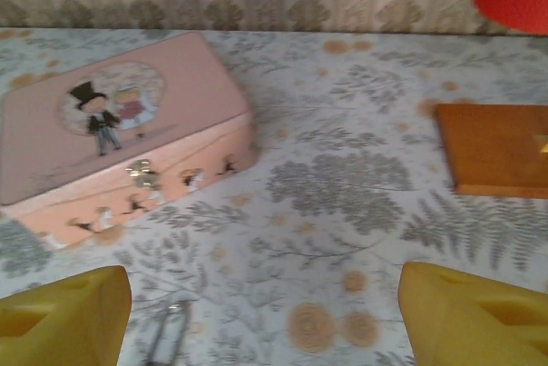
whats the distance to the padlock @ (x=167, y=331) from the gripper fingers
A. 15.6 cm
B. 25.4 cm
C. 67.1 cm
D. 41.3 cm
B
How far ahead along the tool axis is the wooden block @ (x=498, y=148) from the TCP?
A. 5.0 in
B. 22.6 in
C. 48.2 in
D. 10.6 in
D
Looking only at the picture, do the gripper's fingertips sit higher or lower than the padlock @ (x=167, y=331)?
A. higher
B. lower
A
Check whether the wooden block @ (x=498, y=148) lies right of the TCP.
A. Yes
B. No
A
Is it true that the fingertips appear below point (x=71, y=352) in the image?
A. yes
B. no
B
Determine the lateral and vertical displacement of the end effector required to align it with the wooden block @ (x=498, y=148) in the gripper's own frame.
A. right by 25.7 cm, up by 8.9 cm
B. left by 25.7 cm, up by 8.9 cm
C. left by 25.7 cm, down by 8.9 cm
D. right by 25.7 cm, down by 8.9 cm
D
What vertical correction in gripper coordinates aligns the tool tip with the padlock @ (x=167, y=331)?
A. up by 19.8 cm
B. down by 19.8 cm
B
